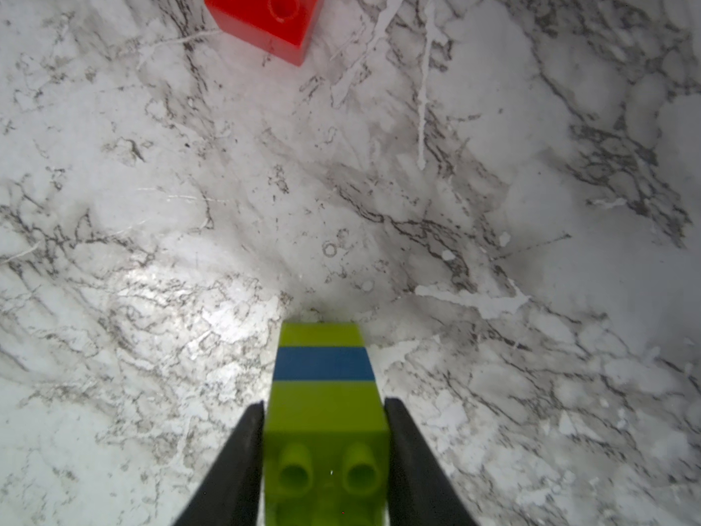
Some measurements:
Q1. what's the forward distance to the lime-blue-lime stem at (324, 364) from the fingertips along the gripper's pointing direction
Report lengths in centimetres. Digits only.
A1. 1.6

